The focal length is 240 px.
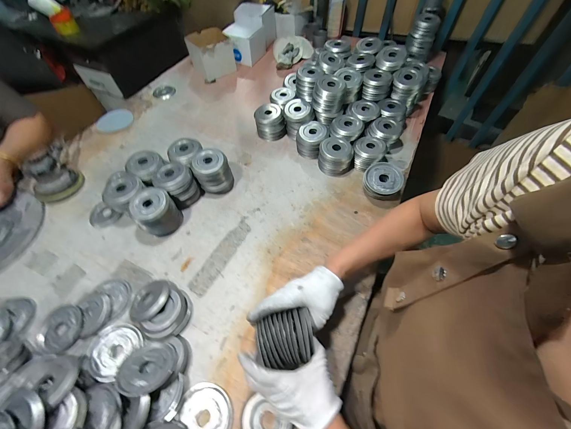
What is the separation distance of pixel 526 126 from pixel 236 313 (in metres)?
1.618

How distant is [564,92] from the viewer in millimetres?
1077

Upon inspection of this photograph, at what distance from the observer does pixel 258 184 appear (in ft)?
2.132

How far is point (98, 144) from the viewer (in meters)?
0.798

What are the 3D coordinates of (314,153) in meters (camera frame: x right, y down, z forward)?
(0.084, -0.174, 0.683)

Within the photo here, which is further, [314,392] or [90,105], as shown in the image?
[90,105]

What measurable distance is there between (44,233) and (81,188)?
14.3 centimetres

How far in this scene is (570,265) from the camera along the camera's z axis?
15.3 cm

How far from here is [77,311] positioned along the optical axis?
47.5cm

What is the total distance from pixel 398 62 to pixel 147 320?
95.7 centimetres

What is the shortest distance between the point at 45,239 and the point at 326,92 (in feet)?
2.664

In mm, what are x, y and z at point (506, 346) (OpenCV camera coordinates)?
(158, 94, 171)

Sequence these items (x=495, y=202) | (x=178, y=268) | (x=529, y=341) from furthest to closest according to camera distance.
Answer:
(x=178, y=268) > (x=495, y=202) > (x=529, y=341)

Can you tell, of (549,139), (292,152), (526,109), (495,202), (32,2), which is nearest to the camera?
(549,139)

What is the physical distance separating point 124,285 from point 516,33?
164.5 cm

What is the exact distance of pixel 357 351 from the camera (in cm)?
43.3

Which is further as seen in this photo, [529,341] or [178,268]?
[178,268]

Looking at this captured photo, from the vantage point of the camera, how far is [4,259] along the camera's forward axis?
56.8cm

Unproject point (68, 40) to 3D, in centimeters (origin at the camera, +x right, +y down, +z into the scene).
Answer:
(-122.7, -98.7, 136.1)

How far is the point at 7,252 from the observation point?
0.578 meters

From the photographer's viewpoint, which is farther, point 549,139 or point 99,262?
point 99,262

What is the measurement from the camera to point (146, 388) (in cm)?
36.8

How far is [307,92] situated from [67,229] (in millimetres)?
749
